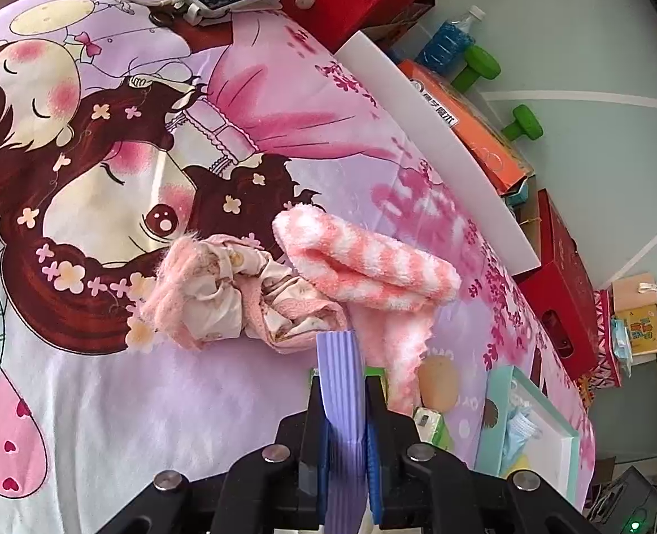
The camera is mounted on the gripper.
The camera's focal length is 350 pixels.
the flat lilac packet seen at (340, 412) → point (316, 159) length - 22 centimeters
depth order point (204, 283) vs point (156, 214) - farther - point (156, 214)
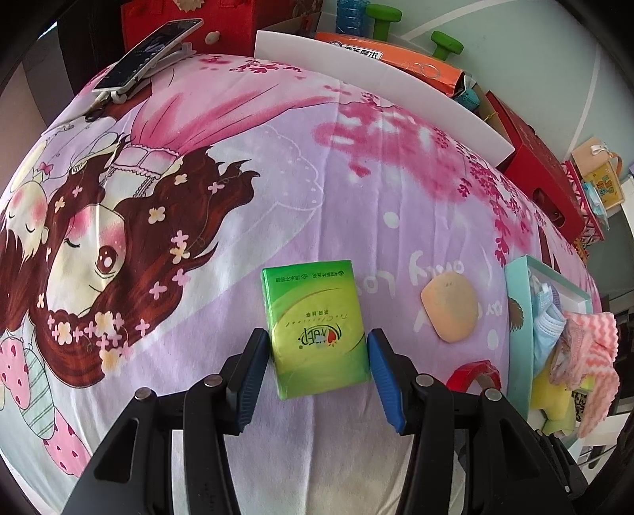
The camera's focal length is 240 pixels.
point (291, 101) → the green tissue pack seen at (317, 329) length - 21 centimeters
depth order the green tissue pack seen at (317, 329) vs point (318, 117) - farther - point (318, 117)
